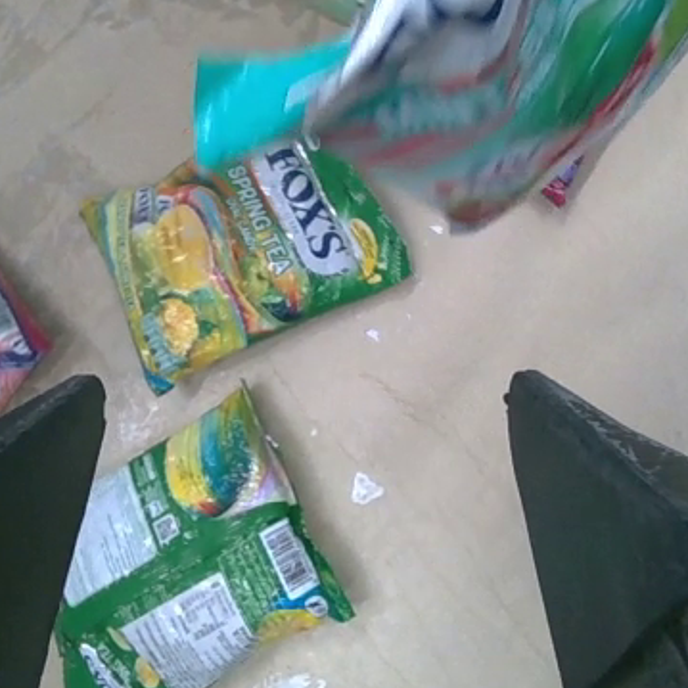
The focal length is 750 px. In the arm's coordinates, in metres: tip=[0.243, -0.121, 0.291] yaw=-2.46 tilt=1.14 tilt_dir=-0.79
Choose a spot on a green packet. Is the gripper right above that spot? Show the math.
Green packet: pixel (192, 564)
Spot straight below the gripper: (422, 453)
Offset right in the image ~ -0.116 m
Offset up in the image ~ -0.056 m
Image right, in the arm's axes = (cos(yaw), sin(yaw)) = (cos(-2.46), sin(-2.46)) = (-0.777, -0.630)
Image up, in the arm's axes = (-sin(yaw), cos(yaw)) = (0.630, -0.777)
Move = offset right * image right + offset up * image up = -0.116 * (-0.777, -0.630) + (-0.056) * (0.630, -0.777) = (0.055, 0.117) m
Goal = tip + move = (0.243, -0.121) + (0.055, 0.117) = (0.298, -0.004) m
Length of the move = sqrt(0.055**2 + 0.117**2) = 0.129 m
Lined up (within 0.02 m)? 0.129 >= 0.02, so no
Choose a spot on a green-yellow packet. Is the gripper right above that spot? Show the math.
Green-yellow packet: pixel (240, 257)
Spot straight below the gripper: (422, 453)
Offset right in the image ~ -0.095 m
Offset up in the image ~ 0.105 m
Image right, in the arm's axes = (cos(yaw), sin(yaw)) = (cos(-2.46), sin(-2.46)) = (-0.777, -0.630)
Image up, in the arm's axes = (-sin(yaw), cos(yaw)) = (0.630, -0.777)
Move = offset right * image right + offset up * image up = -0.095 * (-0.777, -0.630) + 0.105 * (0.630, -0.777) = (0.140, -0.022) m
Goal = tip + move = (0.243, -0.121) + (0.140, -0.022) = (0.383, -0.143) m
Length of the move = sqrt(0.140**2 + (-0.022)**2) = 0.142 m
Lined up (within 0.02 m)? 0.142 >= 0.02, so no
